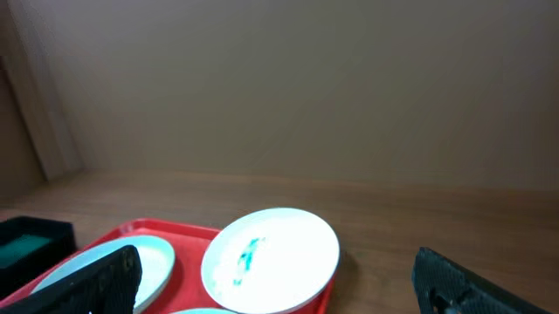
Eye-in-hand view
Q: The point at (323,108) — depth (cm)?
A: ~60.8 centimeters
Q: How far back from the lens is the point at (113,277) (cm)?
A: ~7.9 centimeters
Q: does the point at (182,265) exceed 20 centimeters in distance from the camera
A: Yes
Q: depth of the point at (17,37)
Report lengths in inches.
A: ~31.8 inches
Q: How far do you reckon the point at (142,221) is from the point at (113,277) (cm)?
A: ~50.5 centimeters
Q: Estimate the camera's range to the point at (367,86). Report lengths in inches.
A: ~22.1 inches
